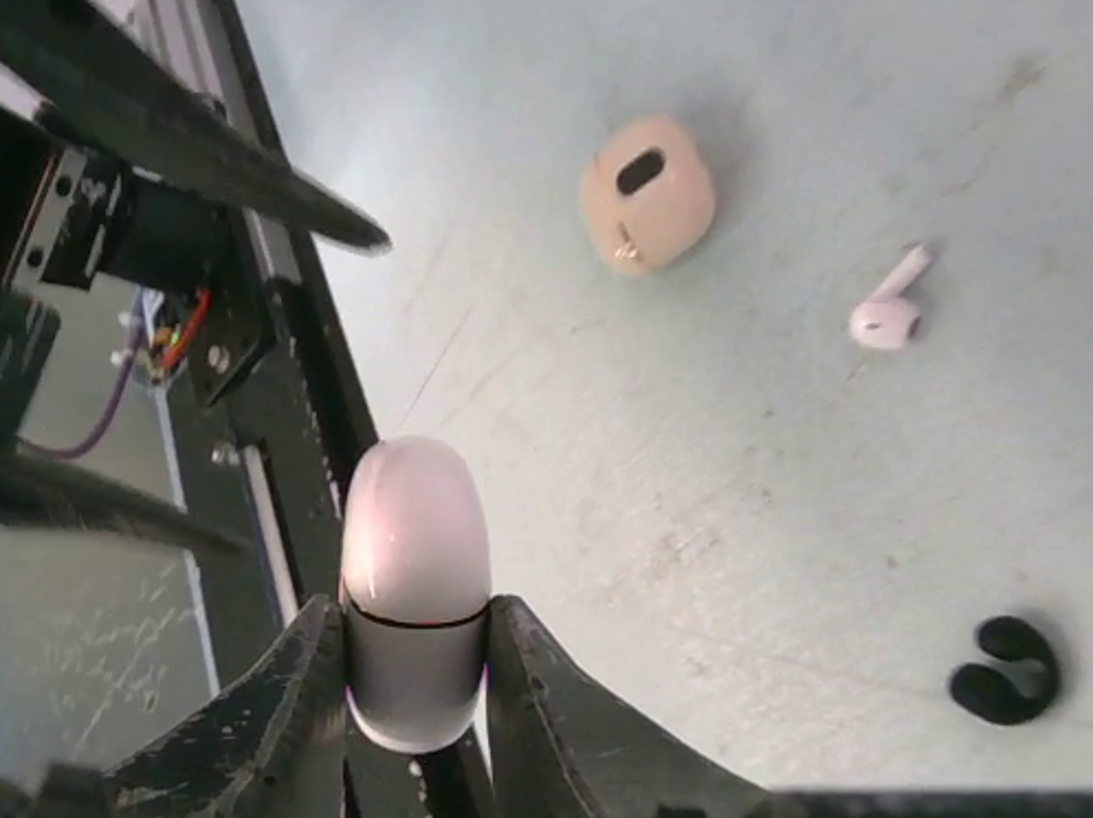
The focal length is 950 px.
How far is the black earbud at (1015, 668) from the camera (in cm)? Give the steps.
True size ≈ 2.6 cm
Edges: (987, 720), (1037, 629)
Size in pixels = sqrt((1037 - 987)^2 + (720 - 629)^2) = 104 px
Depth = focal length * true size / size in pixels = 950 * 2.6 / 104 = 23.8 cm
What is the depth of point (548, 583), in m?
0.356
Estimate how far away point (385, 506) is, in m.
0.134
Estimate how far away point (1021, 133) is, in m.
0.261
